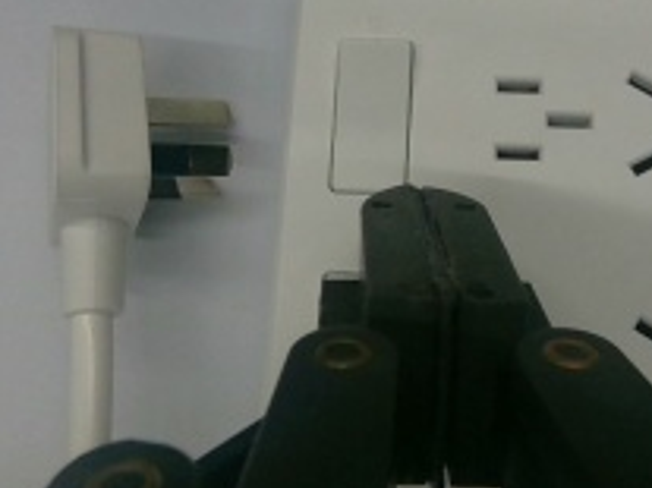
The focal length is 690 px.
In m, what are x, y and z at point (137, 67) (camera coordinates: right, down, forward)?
(-0.035, -0.033, 0.126)

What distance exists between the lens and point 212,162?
135mm

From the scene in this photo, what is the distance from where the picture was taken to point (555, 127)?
120 millimetres

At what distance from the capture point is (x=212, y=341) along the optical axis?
0.474 ft

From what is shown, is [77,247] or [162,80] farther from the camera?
[162,80]

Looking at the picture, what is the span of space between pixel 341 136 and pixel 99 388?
0.06m

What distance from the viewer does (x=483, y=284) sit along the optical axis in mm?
76

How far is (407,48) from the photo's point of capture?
12.5cm

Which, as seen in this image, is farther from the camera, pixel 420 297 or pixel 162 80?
pixel 162 80

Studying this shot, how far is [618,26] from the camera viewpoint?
0.12 meters

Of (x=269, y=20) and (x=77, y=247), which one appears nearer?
(x=77, y=247)

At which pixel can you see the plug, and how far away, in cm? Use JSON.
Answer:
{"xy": [105, 143], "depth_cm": 11.9}

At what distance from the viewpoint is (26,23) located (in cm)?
16.3

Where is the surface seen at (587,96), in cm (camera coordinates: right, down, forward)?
(4.7, -2.7, 12.0)

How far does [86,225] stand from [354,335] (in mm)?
69

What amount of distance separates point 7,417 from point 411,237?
10.5 centimetres

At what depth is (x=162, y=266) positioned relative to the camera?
14.9cm
